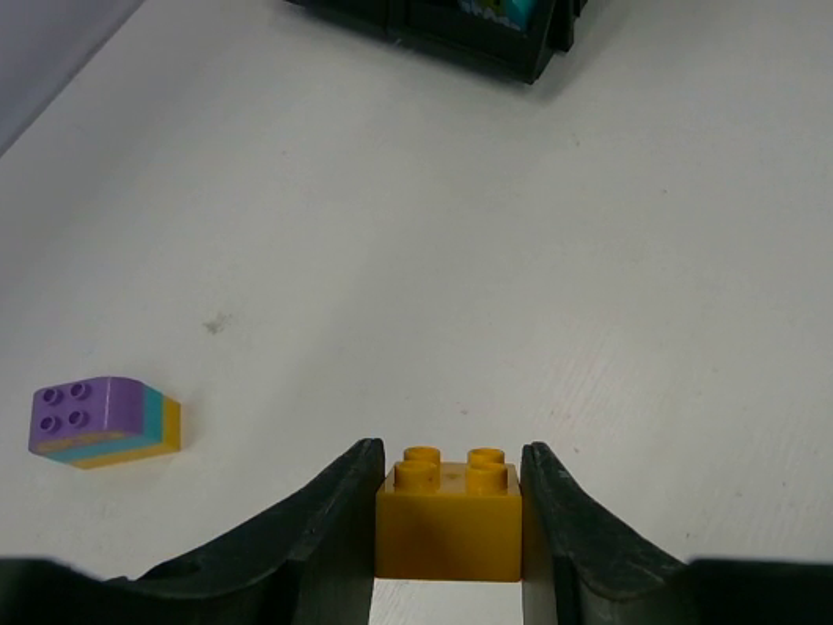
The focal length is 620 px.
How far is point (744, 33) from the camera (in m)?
0.43
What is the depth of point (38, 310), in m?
0.42
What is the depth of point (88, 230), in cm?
44.4
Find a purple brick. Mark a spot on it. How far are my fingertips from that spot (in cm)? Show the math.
Where the fingertips would meet: pixel (445, 456), depth ≈ 14.9 cm
Purple brick: pixel (74, 415), depth ≈ 32.5 cm
Ahead = object depth − fingertip depth = 32.5 − 14.9 = 17.6 cm
Right of the fingertips ≈ -20.5 cm
Down from the fingertips ≈ -0.2 cm
Total distance = √(ahead² + right² + down²) = √(17.6² + (-20.5)² + (-0.2)²) = 27.0 cm
